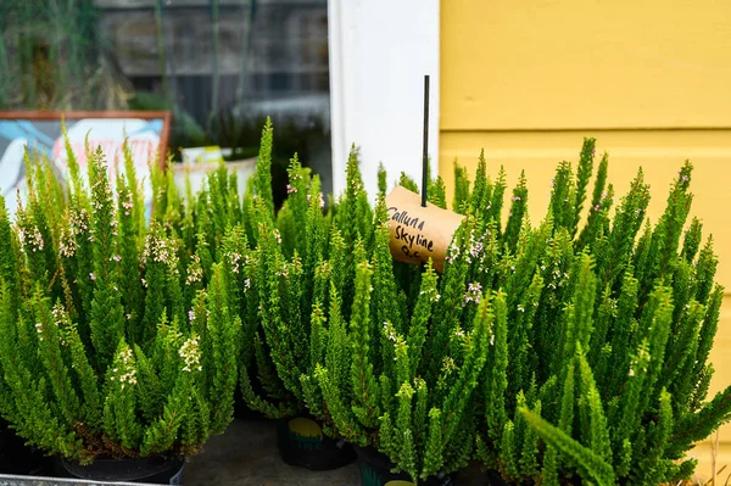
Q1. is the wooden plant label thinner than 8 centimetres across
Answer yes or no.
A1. yes

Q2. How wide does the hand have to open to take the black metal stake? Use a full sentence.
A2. Measured across, the black metal stake comes to 0.3 centimetres.

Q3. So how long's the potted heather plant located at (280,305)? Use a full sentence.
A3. Along its longest axis, the potted heather plant located at (280,305) measures 31.3 centimetres.

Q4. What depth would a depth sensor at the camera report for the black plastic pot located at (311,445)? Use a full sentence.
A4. The camera is separated from the black plastic pot located at (311,445) by 111.6 centimetres.

